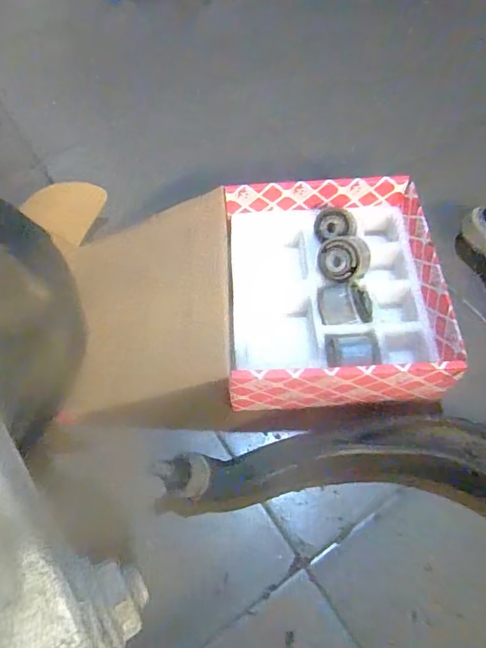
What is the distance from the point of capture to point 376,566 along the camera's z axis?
44.1 centimetres

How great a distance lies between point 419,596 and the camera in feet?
1.407

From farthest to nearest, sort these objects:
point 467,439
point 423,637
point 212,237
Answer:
1. point 212,237
2. point 467,439
3. point 423,637

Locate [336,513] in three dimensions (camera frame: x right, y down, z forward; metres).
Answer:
(0.091, 0.185, 0.463)

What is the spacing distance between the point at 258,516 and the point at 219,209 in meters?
0.330

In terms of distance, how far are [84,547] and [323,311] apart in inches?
12.73

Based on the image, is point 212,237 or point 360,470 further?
point 212,237

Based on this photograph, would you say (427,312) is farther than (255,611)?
Yes

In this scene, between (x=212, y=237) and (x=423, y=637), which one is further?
(x=212, y=237)

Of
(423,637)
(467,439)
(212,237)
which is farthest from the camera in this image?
(212,237)

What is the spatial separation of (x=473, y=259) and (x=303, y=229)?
218 mm

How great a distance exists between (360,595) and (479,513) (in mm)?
139

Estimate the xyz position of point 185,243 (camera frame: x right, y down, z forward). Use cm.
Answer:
(-6.7, -9.5, 55.7)

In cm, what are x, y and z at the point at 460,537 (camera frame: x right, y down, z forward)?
(20.6, 20.3, 45.1)

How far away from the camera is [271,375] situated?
433mm

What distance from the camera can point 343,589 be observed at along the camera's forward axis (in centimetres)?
43.1

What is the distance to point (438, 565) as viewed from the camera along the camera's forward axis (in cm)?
44.2

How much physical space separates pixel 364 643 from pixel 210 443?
0.733 ft

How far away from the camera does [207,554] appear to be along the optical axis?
450 millimetres

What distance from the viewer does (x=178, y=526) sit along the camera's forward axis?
460 mm

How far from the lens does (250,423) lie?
0.508m

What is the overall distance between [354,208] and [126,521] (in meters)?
0.428

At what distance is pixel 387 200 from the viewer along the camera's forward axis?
56.4 cm
